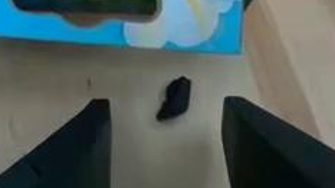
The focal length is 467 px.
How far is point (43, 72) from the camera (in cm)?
12.0
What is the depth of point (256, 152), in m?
0.085
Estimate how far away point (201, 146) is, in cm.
11.5
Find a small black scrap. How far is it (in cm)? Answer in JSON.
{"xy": [173, 98], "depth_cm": 11.8}
